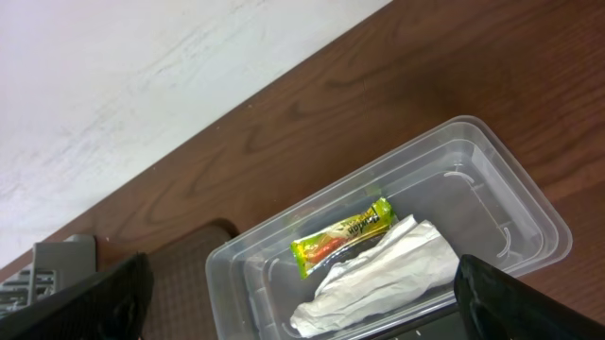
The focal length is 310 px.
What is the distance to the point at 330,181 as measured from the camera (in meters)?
0.422

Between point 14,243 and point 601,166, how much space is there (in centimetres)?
103.0

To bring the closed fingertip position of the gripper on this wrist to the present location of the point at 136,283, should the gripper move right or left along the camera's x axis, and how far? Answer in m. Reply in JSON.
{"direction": "left", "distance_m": 0.048}

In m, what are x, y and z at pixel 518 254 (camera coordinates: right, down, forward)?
(0.212, 0.084, 0.295)

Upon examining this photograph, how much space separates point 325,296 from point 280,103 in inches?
11.95

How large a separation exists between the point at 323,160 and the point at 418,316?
0.734 feet

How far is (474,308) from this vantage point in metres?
0.084

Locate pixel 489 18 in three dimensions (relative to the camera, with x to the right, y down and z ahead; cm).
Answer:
(24.1, -19.2, 38.7)

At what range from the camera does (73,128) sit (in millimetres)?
480

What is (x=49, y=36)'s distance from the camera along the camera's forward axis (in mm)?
359

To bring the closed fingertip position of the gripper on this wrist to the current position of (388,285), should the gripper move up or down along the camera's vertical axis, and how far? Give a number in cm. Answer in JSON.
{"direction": "down", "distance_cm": 9.0}

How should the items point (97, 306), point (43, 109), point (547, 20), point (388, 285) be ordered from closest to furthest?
point (97, 306) < point (388, 285) < point (547, 20) < point (43, 109)

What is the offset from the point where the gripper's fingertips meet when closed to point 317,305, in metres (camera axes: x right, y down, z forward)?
(0.020, 0.122, 0.255)

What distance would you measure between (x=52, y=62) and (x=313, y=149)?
1.168 ft

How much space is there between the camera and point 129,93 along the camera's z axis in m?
0.457

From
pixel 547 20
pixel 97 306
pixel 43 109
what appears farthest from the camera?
pixel 43 109

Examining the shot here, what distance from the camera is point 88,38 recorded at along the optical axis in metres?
0.373

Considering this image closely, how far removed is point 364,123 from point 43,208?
659mm

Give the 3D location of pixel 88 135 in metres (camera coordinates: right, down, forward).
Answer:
(-0.348, -0.054, 0.500)

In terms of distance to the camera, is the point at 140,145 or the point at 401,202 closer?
the point at 401,202

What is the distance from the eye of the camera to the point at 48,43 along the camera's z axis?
365mm

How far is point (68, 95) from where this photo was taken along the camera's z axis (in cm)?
42.9

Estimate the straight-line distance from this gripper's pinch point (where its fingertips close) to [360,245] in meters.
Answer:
0.272

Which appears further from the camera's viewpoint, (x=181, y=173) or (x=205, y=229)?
(x=181, y=173)

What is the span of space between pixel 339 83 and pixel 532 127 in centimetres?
24.9

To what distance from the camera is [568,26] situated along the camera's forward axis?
34.2 cm
